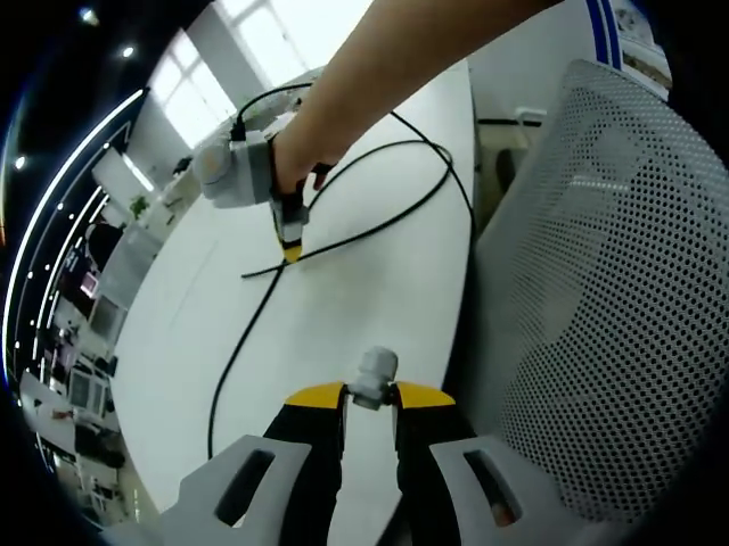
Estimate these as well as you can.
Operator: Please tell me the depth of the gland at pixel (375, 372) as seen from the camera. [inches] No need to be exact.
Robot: Approximately 4 inches.
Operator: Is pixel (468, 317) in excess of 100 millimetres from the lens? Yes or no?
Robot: Yes.
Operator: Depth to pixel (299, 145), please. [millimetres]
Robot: It's 202 millimetres away.
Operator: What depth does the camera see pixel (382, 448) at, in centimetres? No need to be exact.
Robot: Roughly 19 centimetres.
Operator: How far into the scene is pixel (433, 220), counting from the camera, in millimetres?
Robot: Estimated at 315 millimetres.
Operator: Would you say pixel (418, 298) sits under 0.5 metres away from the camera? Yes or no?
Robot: Yes.
